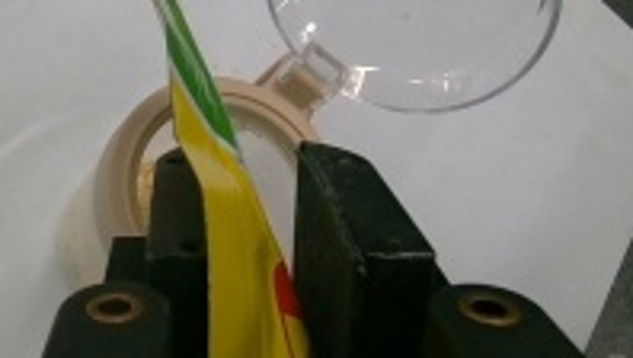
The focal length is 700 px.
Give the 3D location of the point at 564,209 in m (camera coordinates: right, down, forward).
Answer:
(0.133, 0.017, 0.412)

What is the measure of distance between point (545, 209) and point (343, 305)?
0.34m

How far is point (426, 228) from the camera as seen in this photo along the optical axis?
365mm

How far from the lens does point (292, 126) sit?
9.18 inches

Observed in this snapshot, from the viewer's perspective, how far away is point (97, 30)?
1.012ft

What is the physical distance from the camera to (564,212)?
411 millimetres

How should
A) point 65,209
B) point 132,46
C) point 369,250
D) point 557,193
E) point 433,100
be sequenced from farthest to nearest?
point 557,193, point 132,46, point 65,209, point 433,100, point 369,250

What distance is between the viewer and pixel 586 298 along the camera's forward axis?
401 millimetres

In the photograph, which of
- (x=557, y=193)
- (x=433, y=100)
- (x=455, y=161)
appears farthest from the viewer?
(x=557, y=193)

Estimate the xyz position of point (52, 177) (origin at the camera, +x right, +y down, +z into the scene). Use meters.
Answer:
(-0.112, -0.001, 0.281)

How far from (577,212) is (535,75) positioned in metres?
0.08

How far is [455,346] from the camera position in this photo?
0.233 feet

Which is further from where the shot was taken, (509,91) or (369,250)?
(509,91)

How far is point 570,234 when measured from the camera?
16.07 inches

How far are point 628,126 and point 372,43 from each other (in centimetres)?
28.7

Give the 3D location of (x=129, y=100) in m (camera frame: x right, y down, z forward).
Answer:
(-0.085, -0.036, 0.307)

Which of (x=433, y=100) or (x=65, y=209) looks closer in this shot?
(x=433, y=100)

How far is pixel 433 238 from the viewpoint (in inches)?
14.38

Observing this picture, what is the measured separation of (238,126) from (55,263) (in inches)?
4.08

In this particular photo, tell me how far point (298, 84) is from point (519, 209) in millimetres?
204

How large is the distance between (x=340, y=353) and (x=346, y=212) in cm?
1.7

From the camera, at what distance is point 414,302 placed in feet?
0.27
